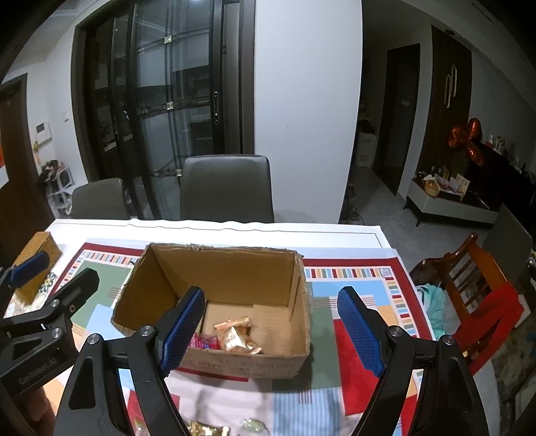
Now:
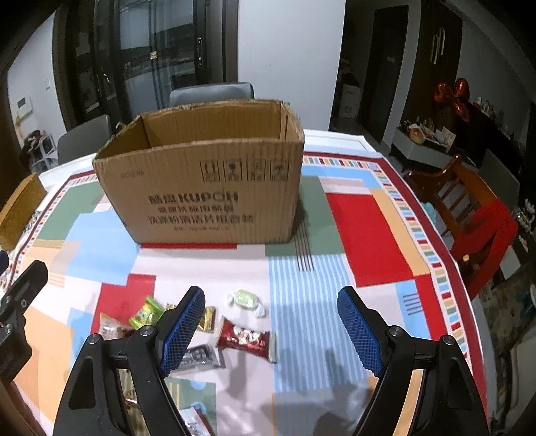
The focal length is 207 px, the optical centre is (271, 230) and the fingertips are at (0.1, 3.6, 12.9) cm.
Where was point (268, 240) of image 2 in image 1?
[276, 377]
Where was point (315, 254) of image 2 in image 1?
[315, 388]
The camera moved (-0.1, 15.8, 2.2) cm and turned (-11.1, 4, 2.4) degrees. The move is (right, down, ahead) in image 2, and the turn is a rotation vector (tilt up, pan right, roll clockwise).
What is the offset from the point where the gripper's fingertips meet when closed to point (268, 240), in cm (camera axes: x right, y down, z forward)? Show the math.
Match in image 1: (276, 377)
Lens distortion: too large to triangulate
Depth by eye ≈ 27.2 cm
Right of the camera = (x - centre x) * depth / focal length = (268 - 271) * 27.2 / 207 = -0.4 cm
Down from the camera = (y - centre y) * depth / focal length = (240 - 230) * 27.2 / 207 = 1.3 cm
Offset = (right, down, depth) - fingertips = (-0.4, 1.3, 27.2) - (0.1, 3.6, 12.9) = (-0.5, -2.3, 14.3) cm
Is that point where the fingertips would close? no
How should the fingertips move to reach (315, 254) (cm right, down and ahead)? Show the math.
Match in image 1: (315, 388)
Lens distortion: too large to triangulate
Depth by eye ≈ 27.1 cm
Right of the camera ≈ 6.0 cm
Down from the camera ≈ 3.1 cm
Offset = (right, down, depth) - fingertips = (6.0, 3.1, 27.1) - (0.1, 3.6, 12.9) = (5.9, -0.5, 14.2) cm
Is that point where the fingertips would close? no
